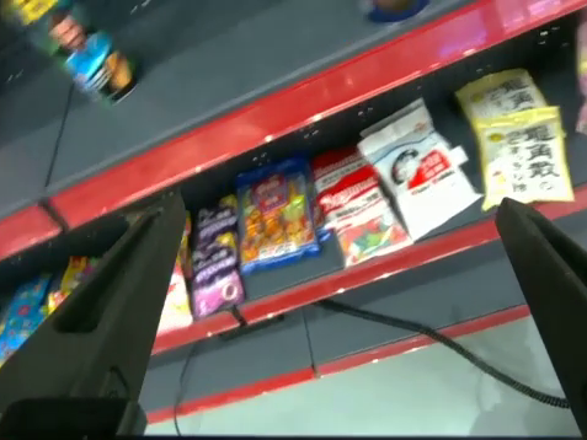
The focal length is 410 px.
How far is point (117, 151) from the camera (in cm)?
42.8
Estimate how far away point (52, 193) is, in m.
0.445
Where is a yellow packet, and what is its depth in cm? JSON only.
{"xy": [519, 137], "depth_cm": 70.3}
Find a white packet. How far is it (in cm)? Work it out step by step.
Position in the image: (414, 159)
Edge pixels: (386, 187), (455, 147)
Apparent span = √((455 - 386)² + (187 - 147)²) = 80 px
True span ≈ 14.8 cm
Distance = focal length · true span / apparent span = 410 · 14.8 / 80 = 75.8 cm
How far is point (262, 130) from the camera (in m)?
0.398
